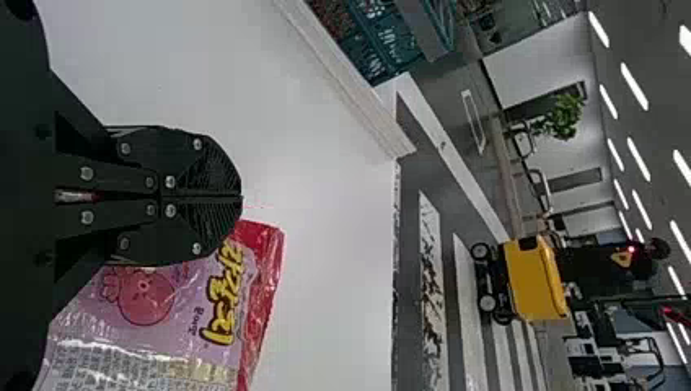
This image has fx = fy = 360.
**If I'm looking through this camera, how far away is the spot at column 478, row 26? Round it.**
8.8 m

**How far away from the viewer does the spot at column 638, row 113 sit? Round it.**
6.9 m

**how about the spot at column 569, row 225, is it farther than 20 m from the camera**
Nope

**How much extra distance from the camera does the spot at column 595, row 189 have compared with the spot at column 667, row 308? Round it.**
6.1 m

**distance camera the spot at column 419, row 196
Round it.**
2.9 m

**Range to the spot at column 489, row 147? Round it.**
6.9 m

